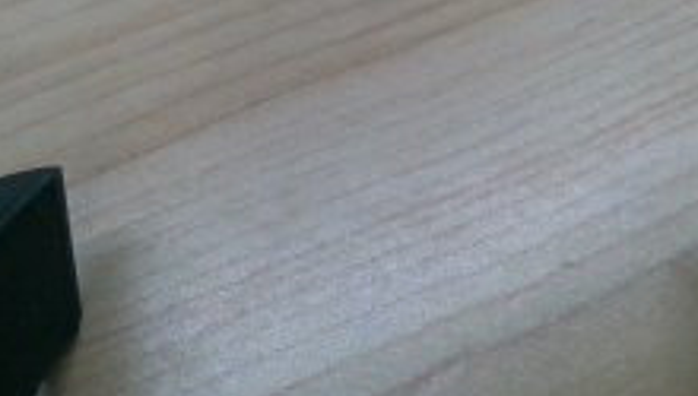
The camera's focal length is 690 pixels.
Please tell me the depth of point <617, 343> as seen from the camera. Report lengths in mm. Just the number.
81

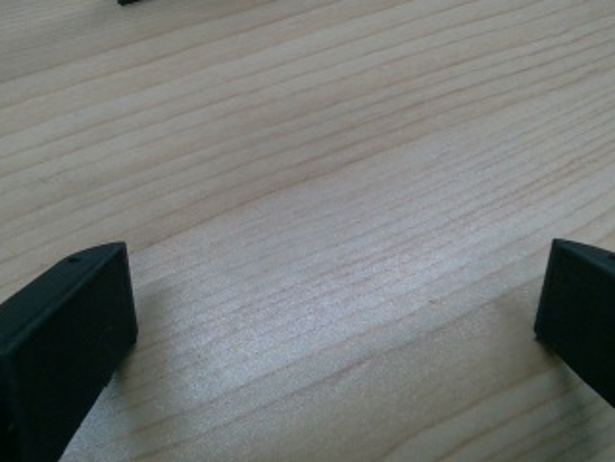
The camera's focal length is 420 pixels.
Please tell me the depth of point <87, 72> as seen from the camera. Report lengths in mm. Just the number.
109

